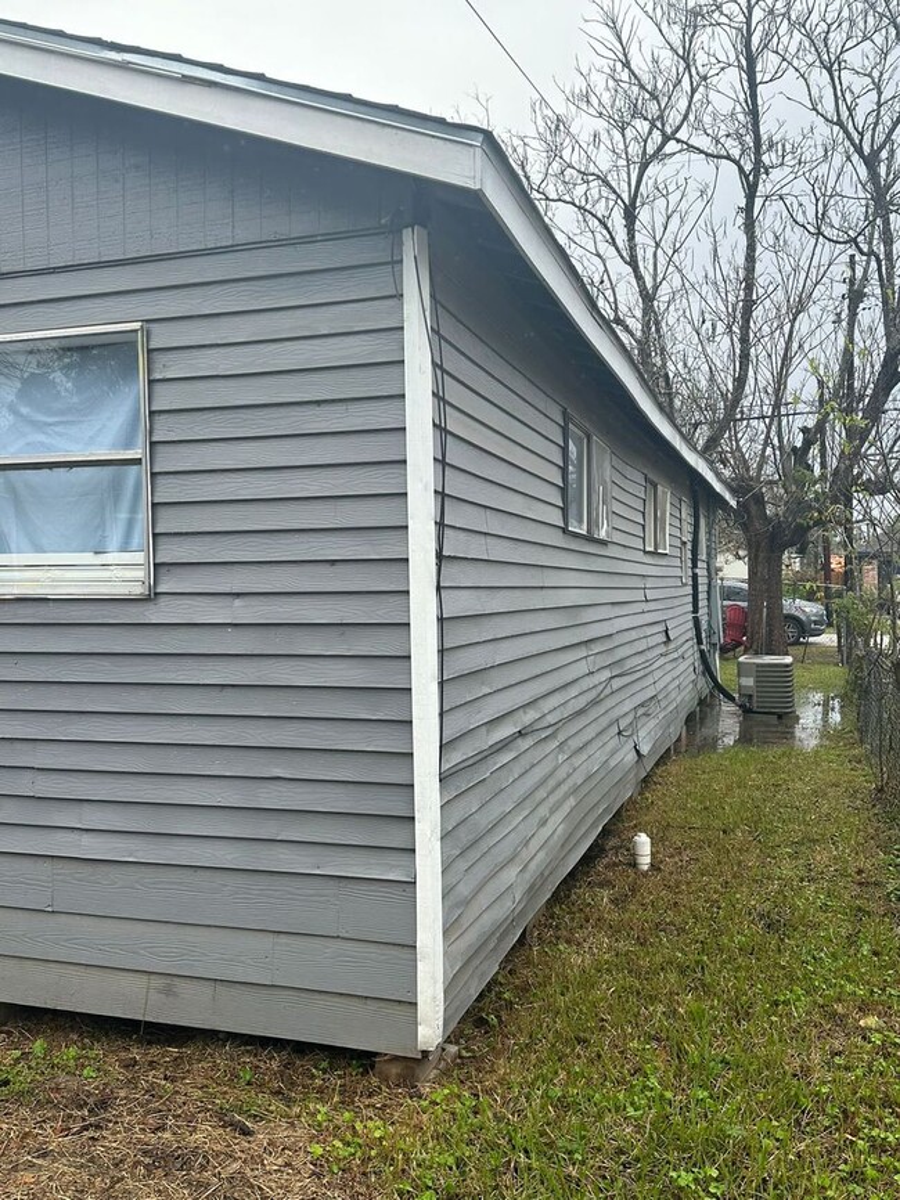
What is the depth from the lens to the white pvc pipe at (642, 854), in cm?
570.7
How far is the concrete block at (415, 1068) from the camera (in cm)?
324.4
